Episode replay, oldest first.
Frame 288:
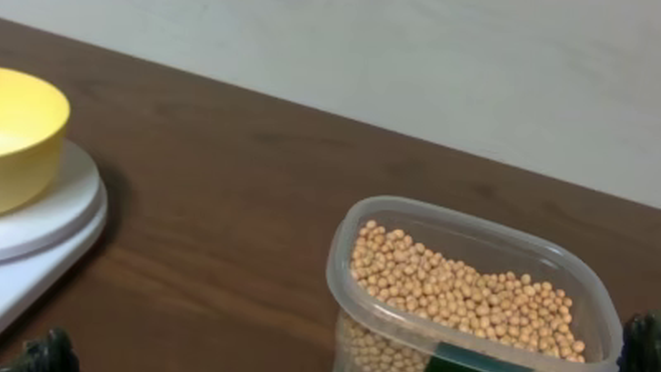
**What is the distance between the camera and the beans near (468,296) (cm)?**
30.0 centimetres

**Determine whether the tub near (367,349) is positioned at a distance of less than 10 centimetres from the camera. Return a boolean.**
false

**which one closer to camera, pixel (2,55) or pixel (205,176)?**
pixel (205,176)

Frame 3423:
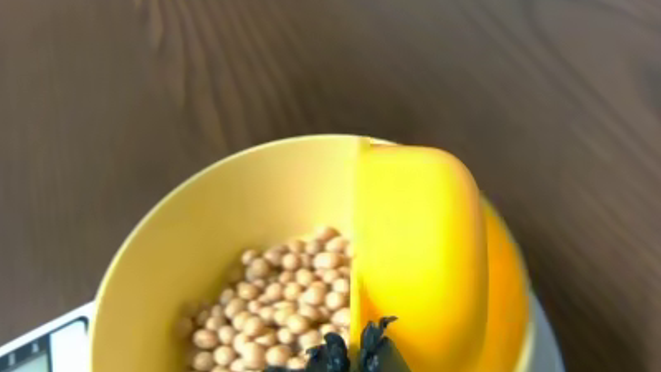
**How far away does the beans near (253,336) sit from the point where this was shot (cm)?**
17.2 centimetres

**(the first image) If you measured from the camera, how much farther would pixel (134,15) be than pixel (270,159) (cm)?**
10.8 centimetres

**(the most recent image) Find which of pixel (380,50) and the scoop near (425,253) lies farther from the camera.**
pixel (380,50)

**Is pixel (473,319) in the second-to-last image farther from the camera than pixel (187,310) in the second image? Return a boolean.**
true

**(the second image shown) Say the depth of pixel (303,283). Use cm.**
18.6 centimetres

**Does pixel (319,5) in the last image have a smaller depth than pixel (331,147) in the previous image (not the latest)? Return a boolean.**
true

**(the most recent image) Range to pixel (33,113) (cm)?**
35.2 centimetres

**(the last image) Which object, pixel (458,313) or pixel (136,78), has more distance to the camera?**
pixel (136,78)

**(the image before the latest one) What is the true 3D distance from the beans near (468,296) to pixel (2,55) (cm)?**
53.7 centimetres

